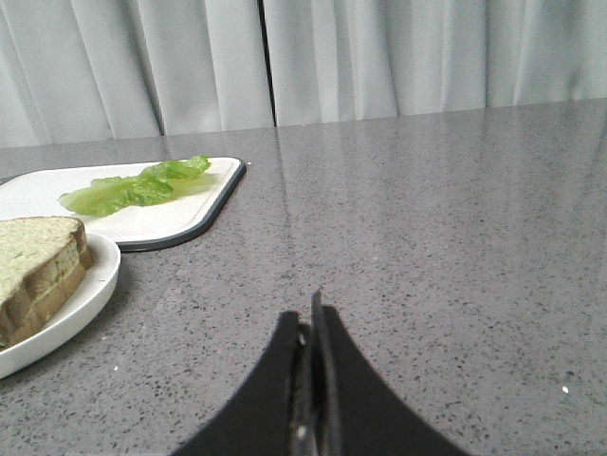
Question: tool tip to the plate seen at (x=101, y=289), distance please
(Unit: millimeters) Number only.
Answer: 225

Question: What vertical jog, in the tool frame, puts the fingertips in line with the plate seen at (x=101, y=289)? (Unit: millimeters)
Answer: down 77

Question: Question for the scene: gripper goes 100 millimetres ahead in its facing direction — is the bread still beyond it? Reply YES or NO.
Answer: YES

